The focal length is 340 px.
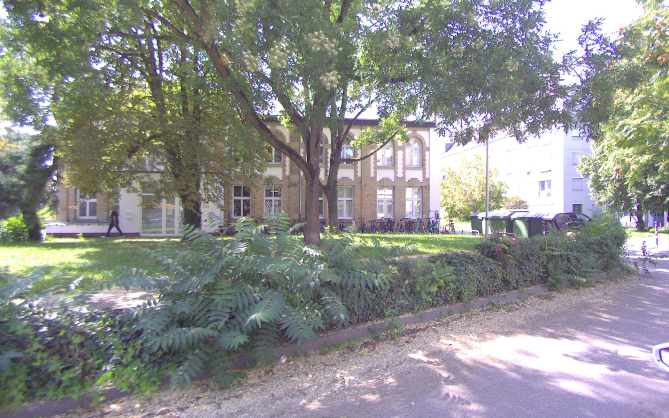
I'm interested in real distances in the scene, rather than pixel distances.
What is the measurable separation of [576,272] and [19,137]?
20.7m

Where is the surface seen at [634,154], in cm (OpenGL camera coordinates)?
(1282, 234, -1479)

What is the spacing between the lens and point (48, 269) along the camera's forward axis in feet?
23.5

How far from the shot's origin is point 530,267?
20.6 ft

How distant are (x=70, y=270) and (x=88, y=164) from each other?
394cm

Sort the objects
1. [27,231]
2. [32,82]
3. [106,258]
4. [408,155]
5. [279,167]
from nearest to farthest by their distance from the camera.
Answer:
1. [32,82]
2. [106,258]
3. [27,231]
4. [279,167]
5. [408,155]

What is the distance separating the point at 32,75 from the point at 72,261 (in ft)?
18.1

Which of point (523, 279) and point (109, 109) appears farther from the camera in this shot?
point (109, 109)

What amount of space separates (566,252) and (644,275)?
2.55m

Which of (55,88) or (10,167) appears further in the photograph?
(10,167)

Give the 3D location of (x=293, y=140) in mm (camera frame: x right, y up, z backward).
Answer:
(-2975, 4666, -23478)

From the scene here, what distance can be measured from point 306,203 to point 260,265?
11.5 feet

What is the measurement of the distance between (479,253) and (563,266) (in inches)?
112

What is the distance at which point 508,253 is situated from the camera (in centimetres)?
592

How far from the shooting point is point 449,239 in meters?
13.8

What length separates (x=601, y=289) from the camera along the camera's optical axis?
6400 mm

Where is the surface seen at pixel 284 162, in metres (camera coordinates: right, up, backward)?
(-3.62, 3.25, -23.43)

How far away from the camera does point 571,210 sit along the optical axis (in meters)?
43.9

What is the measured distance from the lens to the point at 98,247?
11496mm

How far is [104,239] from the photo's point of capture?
14.5 m

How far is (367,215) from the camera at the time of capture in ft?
79.2

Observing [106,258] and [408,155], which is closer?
[106,258]

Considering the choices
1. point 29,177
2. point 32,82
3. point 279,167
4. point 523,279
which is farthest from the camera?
point 279,167
